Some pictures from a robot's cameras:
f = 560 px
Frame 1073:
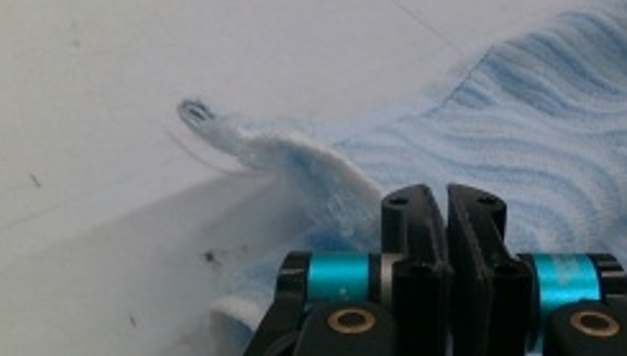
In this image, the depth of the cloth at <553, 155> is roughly 19.5cm.
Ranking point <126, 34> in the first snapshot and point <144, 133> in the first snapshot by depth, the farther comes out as point <126, 34> in the first snapshot.
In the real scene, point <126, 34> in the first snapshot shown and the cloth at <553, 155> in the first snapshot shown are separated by 17.2cm, point to point.
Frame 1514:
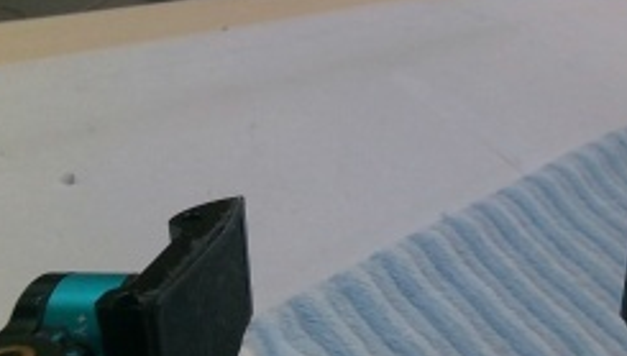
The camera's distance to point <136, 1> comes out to 173.1cm.
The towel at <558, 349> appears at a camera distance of 19.7cm.
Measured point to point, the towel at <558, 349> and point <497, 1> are 33.6cm apart.
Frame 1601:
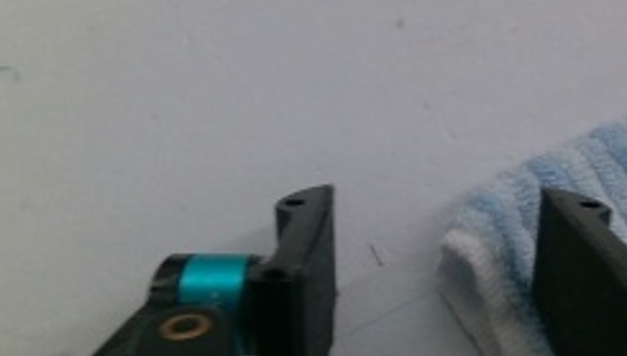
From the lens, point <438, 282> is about 11.0cm away.
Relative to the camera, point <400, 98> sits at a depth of 13.9cm.
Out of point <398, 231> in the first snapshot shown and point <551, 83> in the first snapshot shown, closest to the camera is point <398, 231> in the first snapshot shown.
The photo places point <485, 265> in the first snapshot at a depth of 7.8cm.
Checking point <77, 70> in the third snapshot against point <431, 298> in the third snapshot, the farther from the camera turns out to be point <77, 70> in the third snapshot.
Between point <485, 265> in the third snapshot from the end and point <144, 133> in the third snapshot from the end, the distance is 14.5cm.
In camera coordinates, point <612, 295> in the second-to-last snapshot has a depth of 21.9cm.
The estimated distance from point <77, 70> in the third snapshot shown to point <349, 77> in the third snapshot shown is 6.5cm.
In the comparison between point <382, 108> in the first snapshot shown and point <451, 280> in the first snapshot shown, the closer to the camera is point <451, 280> in the first snapshot shown.
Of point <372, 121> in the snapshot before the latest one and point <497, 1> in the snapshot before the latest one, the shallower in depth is point <372, 121> in the snapshot before the latest one.
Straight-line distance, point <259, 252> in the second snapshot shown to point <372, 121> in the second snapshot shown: 11.0cm.
